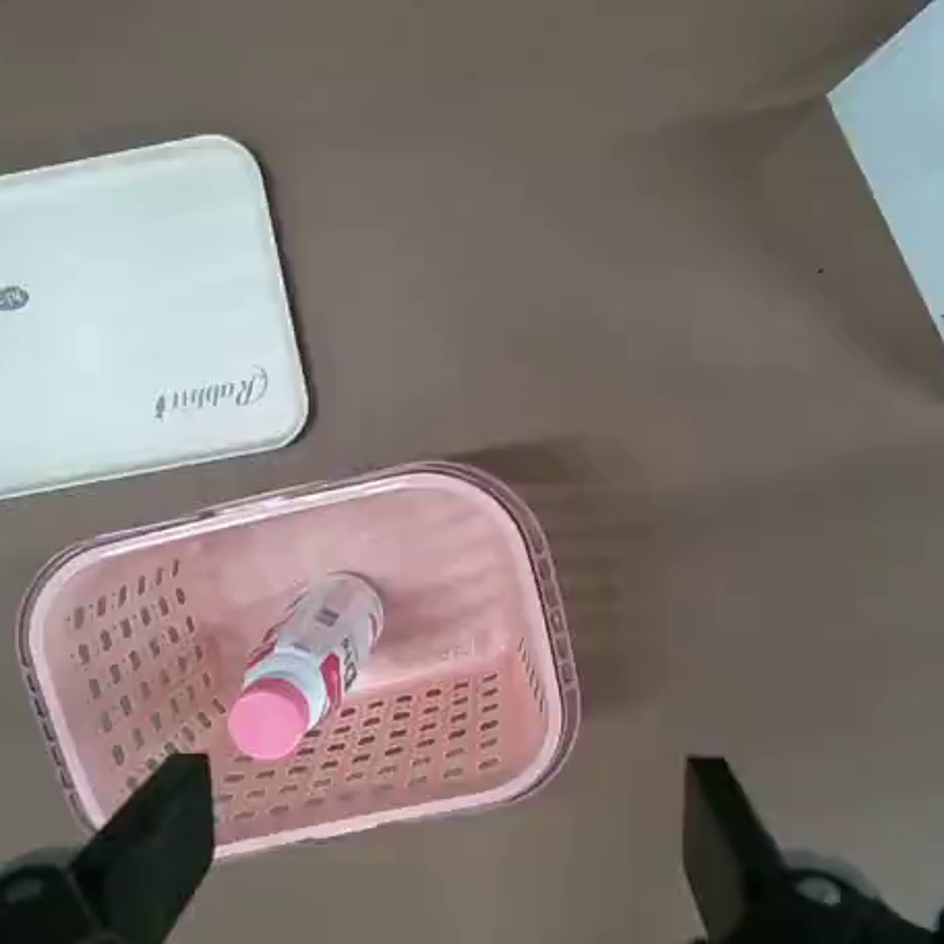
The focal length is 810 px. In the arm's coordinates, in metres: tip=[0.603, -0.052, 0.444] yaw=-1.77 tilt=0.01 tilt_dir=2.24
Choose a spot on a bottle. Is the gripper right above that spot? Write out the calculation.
Bottle: at (307, 663)
Going straight down, the gripper lands at: (493, 534)
Error right in the image ~ -0.103 m
Error up in the image ~ -0.074 m
Image right, in the arm's axes = (cos(yaw), sin(yaw)) = (cos(-1.77), sin(-1.77)) = (-0.198, -0.980)
Image up, in the arm's axes = (-sin(yaw), cos(yaw)) = (0.980, -0.198)
Move = error right * image right + error up * image up = -0.103 * (-0.198, -0.980) + (-0.074) * (0.980, -0.198) = (-0.052, 0.116) m
Target = tip + move = (0.603, -0.052) + (-0.052, 0.116) = (0.551, 0.064) m
Distance to move = sqrt((-0.052)**2 + 0.116**2) = 0.127 m
Lined up (within 0.02 m)? 0.127 >= 0.02, so no
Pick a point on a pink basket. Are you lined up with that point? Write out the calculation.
Pink basket: at (141, 626)
Going straight down, the gripper lands at: (493, 534)
Error right in the image ~ -0.238 m
Error up in the image ~ -0.078 m
Image right, in the arm's axes = (cos(yaw), sin(yaw)) = (cos(-1.77), sin(-1.77)) = (-0.198, -0.980)
Image up, in the arm's axes = (-sin(yaw), cos(yaw)) = (0.980, -0.198)
Move = error right * image right + error up * image up = -0.238 * (-0.198, -0.980) + (-0.078) * (0.980, -0.198) = (-0.029, 0.249) m
Target = tip + move = (0.603, -0.052) + (-0.029, 0.249) = (0.574, 0.197) m
Distance to move = sqrt((-0.029)**2 + 0.249**2) = 0.251 m
Lined up (within 0.02 m)? 0.251 >= 0.02, so no
